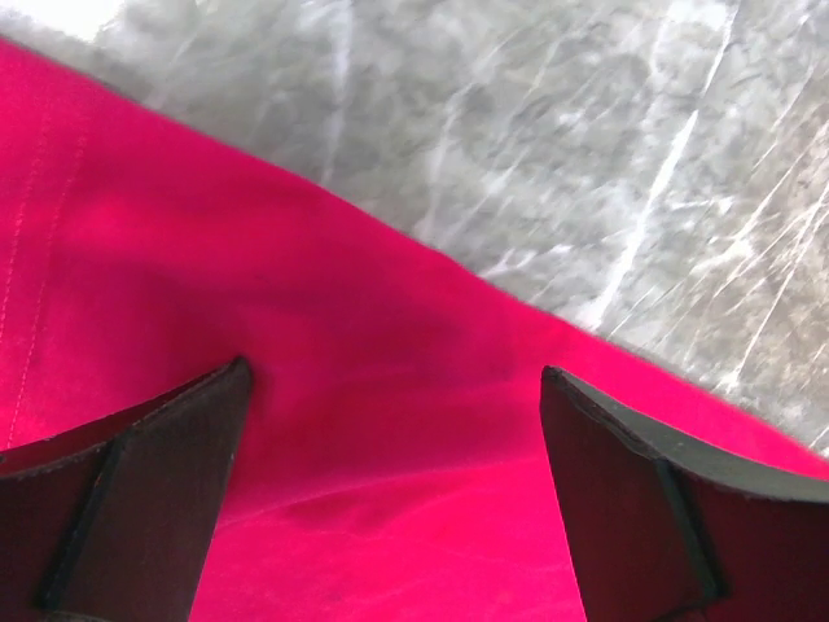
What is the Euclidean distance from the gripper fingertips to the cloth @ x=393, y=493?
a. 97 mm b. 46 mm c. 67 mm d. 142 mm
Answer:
c
